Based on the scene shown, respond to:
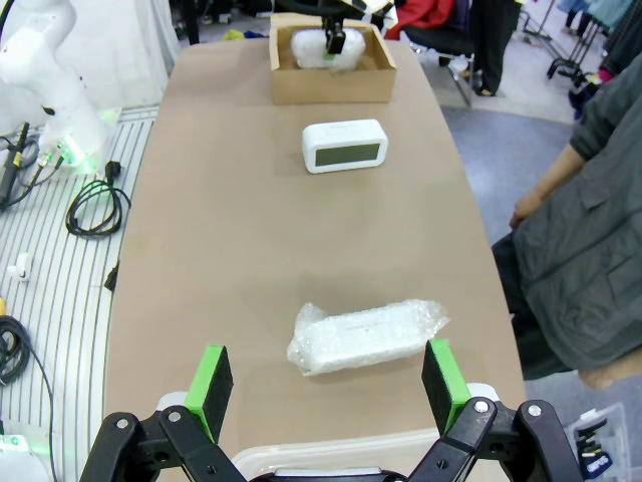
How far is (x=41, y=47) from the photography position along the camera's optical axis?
461mm

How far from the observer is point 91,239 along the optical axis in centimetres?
67.6

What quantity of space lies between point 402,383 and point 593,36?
4037 millimetres

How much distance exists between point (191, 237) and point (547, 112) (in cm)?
271.2

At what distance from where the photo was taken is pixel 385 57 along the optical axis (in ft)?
2.20

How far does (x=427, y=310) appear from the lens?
0.42 m

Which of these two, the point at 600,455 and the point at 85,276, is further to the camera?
the point at 600,455

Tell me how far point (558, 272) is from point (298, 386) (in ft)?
1.60

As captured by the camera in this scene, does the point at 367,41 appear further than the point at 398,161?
Yes

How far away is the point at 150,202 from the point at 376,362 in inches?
17.29

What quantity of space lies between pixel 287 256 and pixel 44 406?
0.55 metres

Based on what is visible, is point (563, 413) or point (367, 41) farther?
point (563, 413)

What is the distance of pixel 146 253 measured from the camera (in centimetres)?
52.4

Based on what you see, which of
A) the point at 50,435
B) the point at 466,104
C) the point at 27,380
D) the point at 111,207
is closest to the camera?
the point at 50,435

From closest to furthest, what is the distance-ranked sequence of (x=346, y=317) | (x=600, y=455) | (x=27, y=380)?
(x=346, y=317) < (x=27, y=380) < (x=600, y=455)

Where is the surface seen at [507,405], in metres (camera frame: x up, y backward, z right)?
(-0.222, -0.441, 0.263)

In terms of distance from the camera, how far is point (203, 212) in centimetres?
56.5

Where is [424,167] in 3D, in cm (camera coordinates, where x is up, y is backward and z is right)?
(14.7, -63.7, 18.7)

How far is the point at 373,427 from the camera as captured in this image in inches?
16.76

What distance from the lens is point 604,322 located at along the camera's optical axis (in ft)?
1.57

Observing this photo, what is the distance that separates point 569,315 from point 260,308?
0.53 metres

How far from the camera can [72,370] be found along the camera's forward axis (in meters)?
0.55

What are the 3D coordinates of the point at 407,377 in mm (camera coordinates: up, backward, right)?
(-171, -460, 114)
